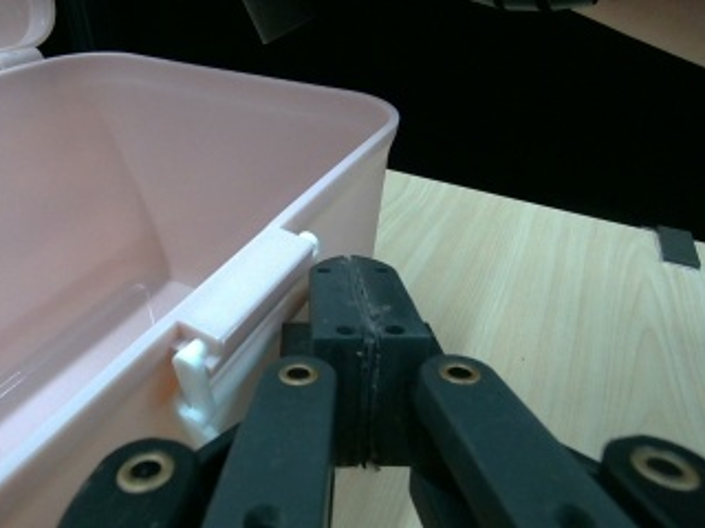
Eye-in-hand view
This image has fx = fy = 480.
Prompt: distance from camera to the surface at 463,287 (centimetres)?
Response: Around 29.7 cm

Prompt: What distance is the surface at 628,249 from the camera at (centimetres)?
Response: Around 34.2 cm

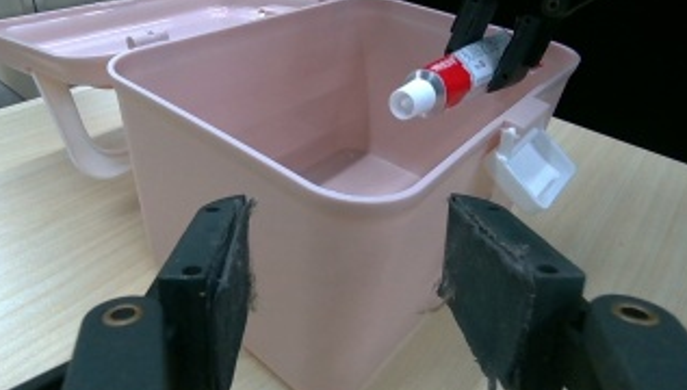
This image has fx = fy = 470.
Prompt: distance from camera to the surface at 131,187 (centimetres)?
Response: Around 33.6 cm

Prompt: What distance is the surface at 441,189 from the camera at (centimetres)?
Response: Around 16.8 cm

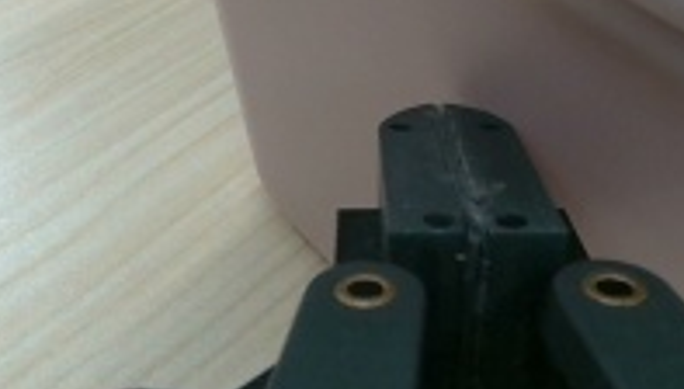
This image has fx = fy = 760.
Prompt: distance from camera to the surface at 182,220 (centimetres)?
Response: Around 21.6 cm

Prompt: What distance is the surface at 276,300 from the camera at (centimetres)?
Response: Around 19.8 cm

